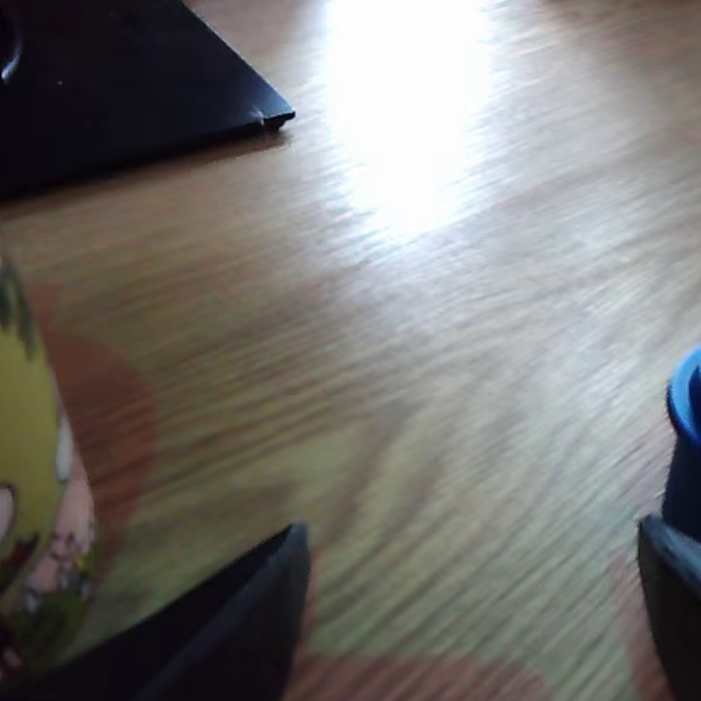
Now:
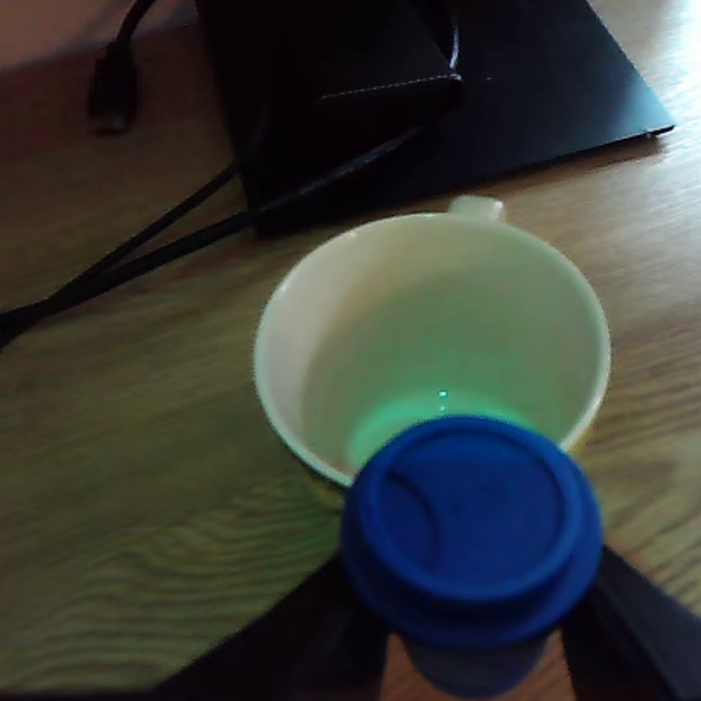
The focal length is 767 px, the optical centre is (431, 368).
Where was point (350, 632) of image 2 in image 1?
on the gripper
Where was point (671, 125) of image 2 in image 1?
[291, 112]
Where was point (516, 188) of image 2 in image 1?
[94, 192]
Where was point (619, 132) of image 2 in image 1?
[225, 123]
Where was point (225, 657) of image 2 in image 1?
on the gripper
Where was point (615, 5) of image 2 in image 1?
[235, 24]
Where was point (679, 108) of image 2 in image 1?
[306, 103]
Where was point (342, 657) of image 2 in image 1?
on the gripper
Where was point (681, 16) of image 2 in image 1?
[310, 28]
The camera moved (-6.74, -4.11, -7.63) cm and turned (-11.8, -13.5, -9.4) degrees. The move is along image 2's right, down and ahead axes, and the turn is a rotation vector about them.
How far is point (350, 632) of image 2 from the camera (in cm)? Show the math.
Same point in image 1: it moves with the camera, so can't triangulate
Estimated depth ≈ 10.1 cm
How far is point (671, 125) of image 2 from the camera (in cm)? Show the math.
Same point in image 1: (291, 112)
Lens distortion: small
Without the rotation = (291, 112) rotated by (11.8, 13.5, 9.4) degrees = (530, -83)
Disparity in y = -83 - 125 = -208 px
Pixels from centre = -83 - 368 = -451 px
Depth = (focal length * move down - pixels from centre * move ahead) / disparity = (767 * (-4.11) - (-451) * (-7.63)) / (-208) = (-3152.37 - 3441.13) / (-208) = -6593.5 / (-208) = 31.7 cm
